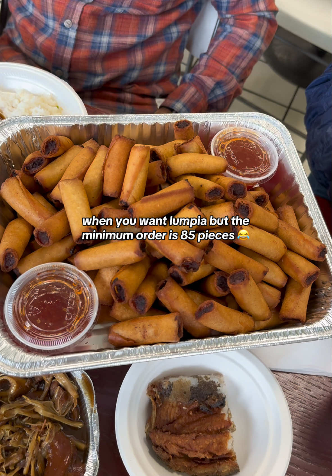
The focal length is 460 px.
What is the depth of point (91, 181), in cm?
42.4
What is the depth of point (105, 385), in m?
0.45
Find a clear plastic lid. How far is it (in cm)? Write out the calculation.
Location: (51, 306)
Edge pixels: (7, 327), (93, 285)
Span in the image = √((93 − 7)² + (327 − 285)²) = 96 px
Physical span ≈ 8.1 cm
Depth = focal length × physical span ÷ span in the image = 460 × 8.1 ÷ 96 = 38.8 cm
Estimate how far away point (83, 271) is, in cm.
40.4
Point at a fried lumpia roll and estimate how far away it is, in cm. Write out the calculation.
Location: (147, 330)
Edge pixels: (108, 336), (181, 325)
Span in the image = √((181 − 108)² + (336 − 325)²) = 74 px
Physical span ≈ 6.2 cm
Depth = focal length × physical span ÷ span in the image = 460 × 6.2 ÷ 74 = 38.5 cm
